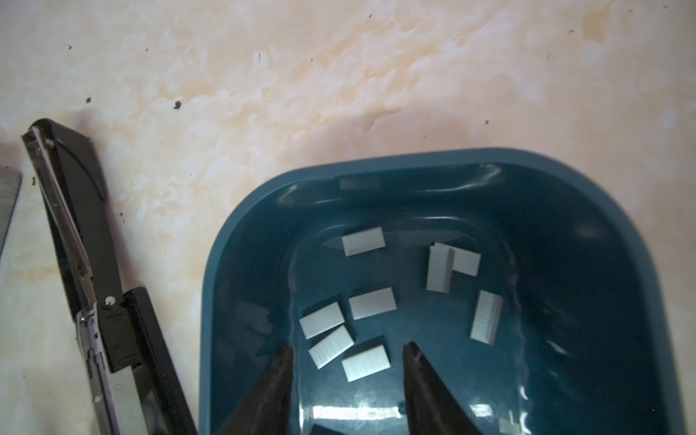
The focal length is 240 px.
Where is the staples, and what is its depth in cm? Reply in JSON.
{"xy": [372, 303], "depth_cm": 14.8}
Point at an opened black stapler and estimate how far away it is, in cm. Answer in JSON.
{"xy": [94, 264], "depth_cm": 16.7}
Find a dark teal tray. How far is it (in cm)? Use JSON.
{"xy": [414, 158], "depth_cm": 9.4}
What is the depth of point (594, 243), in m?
0.092
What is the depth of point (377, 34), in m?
0.172
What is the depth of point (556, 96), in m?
0.149
